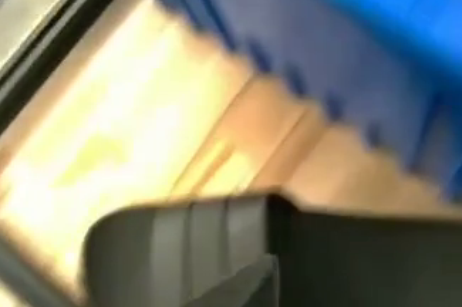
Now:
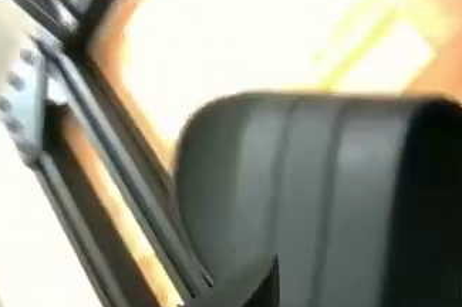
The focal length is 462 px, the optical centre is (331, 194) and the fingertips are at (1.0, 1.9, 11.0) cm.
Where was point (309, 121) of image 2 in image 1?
[204, 212]
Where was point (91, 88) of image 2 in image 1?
out of view
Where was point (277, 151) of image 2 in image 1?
[180, 235]
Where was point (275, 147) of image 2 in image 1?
[178, 233]
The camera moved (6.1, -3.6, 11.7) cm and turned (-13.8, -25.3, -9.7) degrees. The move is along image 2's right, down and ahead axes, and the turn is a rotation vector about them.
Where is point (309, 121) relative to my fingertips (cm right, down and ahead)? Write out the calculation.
Same point in image 1: (204, 212)
Lens distortion: small
With the camera's turn undone = (204, 212) rotated by (13.8, 25.3, 9.7) degrees = (420, 95)
Parallax in x = 420 - 309 = 111 px
Pixels from centre = 420 - 331 = 89 px
Depth = (focal length × move right - pixels from centre × move ahead) / parallax = (462 × 6.1 - 89 × 11.7) / 111 = (2818.2 - 1041.3) / 111 = 1776.9 / 111 = 16.0 cm
Right of the camera = (x - centre x) × depth / focal length = (309 - 331) × 16.0 / 462 = -0.8 cm
Down from the camera = (y - centre y) × depth / focal length = (121 - 194) × 16.0 / 462 = -2.5 cm
From the fingertips = (right, down, depth) - fingertips = (-0.8, -2.5, 16.0) - (1.0, 1.9, 11.0) = (-1.8, -4.4, 5.0) cm
Between the fingers? no
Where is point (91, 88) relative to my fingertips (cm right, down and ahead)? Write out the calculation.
Same point in image 1: out of view, so can't triangulate
Estimated depth ≈ 29.2 cm
Right of the camera ≈ -15.3 cm
Down from the camera ≈ -6.8 cm
From the fingertips = (right, down, depth) - fingertips = (-15.3, -6.8, 29.2) - (1.0, 1.9, 11.0) = (-16.3, -8.7, 18.2) cm
Between the fingers? no
